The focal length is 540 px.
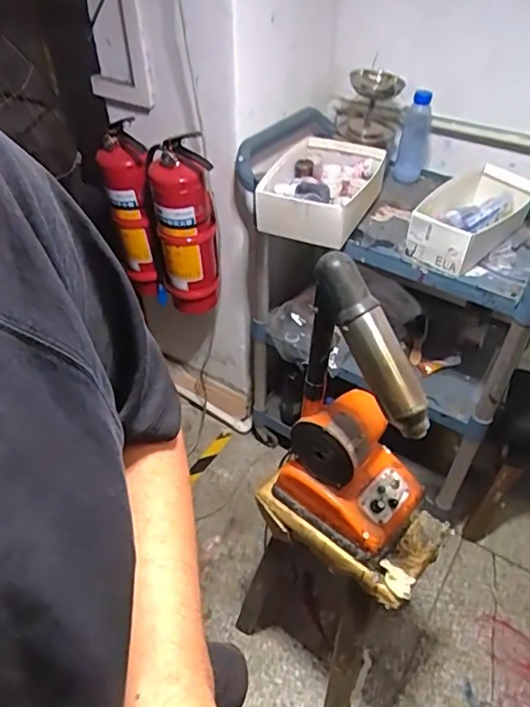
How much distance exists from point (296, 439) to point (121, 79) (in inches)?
36.47

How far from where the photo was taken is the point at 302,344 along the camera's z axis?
135.1cm

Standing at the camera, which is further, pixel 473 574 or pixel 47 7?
pixel 473 574

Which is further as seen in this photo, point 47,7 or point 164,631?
point 47,7

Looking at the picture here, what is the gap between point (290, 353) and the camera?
4.537 feet

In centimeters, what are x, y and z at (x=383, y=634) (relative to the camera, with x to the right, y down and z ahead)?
(29.7, 70.2, 134.1)

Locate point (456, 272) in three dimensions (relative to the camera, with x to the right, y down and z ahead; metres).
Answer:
(0.371, -0.156, 1.039)

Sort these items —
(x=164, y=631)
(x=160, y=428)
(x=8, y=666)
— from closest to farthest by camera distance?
(x=8, y=666) < (x=164, y=631) < (x=160, y=428)

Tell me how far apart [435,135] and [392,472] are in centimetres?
94.6

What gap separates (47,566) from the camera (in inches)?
8.29

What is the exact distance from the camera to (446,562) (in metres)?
1.489

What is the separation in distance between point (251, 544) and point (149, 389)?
124.6cm

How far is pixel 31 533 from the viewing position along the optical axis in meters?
0.208

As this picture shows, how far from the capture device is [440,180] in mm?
1325

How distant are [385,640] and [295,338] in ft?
2.565

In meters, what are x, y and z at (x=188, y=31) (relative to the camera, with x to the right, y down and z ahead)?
(-0.146, -0.614, 1.022)

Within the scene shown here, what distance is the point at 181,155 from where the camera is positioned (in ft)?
3.769

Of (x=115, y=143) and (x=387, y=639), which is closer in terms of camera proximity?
(x=115, y=143)

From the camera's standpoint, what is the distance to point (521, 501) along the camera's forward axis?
1.625 meters

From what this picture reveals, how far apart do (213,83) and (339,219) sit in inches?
14.89

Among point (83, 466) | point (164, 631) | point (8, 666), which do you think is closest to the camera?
point (8, 666)

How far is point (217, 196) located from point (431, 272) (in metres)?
0.509

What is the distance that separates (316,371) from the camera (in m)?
0.852
